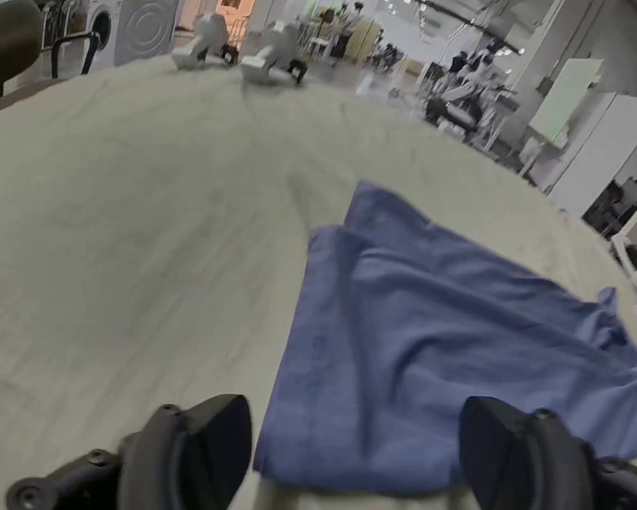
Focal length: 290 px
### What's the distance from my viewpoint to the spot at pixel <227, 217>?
238 mm.

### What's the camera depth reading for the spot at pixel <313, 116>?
506 mm.

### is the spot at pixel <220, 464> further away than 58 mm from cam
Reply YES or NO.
YES.

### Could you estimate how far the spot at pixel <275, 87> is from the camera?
620 mm.

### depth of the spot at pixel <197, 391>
133 mm.

